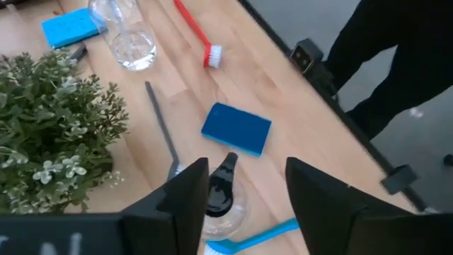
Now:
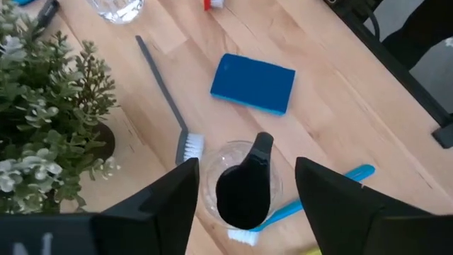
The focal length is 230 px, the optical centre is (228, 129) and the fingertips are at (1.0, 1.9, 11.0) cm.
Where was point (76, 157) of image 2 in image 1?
[91, 168]
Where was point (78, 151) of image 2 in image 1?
[94, 163]
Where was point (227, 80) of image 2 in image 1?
[216, 123]
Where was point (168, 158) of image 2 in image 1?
[158, 183]
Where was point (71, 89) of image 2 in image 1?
[98, 116]
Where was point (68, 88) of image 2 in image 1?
[96, 115]
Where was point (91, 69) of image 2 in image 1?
[112, 103]
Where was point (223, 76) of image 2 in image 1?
[213, 120]
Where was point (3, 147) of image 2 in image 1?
[41, 154]
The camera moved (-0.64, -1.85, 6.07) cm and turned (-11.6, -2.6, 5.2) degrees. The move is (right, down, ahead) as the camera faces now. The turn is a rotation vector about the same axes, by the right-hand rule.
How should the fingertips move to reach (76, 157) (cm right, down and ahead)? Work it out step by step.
Match in image 1: (91, 168)
Lens distortion: small
Without the rotation = (91, 168) rotated by (11.6, 2.6, -5.2) degrees = (109, 132)
Shift in x = 109 - 76 = 33 px
Pixels from centre = 109 - 228 = -119 px
Depth = (focal length * move right - pixels from centre * move ahead) / shift = (230 * (-0.64) - (-119) * 6.07) / 33 = (-147.2 - (-722.33)) / 33 = 575.13 / 33 = 17.4 cm
Right of the camera = (x - centre x) * depth / focal length = (76 - 228) * 17.4 / 230 = -11.5 cm
Down from the camera = (y - centre y) * depth / focal length = (157 - 129) * 17.4 / 230 = 2.1 cm
Offset = (right, down, depth) - fingertips = (-11.5, 2.1, 17.4) - (1.0, 1.9, 11.0) = (-12.5, 0.2, 6.4) cm
If I closed now, would that point be between the fingertips? no
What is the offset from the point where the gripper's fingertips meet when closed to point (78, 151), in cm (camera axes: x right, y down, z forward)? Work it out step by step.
Match in image 1: (94, 163)
Lens distortion: small
Without the rotation = (94, 163) rotated by (11.6, 2.6, -5.2) degrees = (111, 127)
Shift in x = 111 - 78 = 33 px
Pixels from centre = 111 - 228 = -117 px
Depth = (focal length * move right - pixels from centre * move ahead) / shift = (230 * (-0.64) - (-117) * 6.07) / 33 = (-147.2 - (-710.19)) / 33 = 562.99 / 33 = 17.1 cm
Right of the camera ~ -11.3 cm
Down from the camera ~ 1.7 cm
Offset = (right, down, depth) - fingertips = (-11.3, 1.7, 17.1) - (1.0, 1.9, 11.0) = (-12.3, -0.2, 6.1) cm
If I closed now, would that point be between the fingertips? no
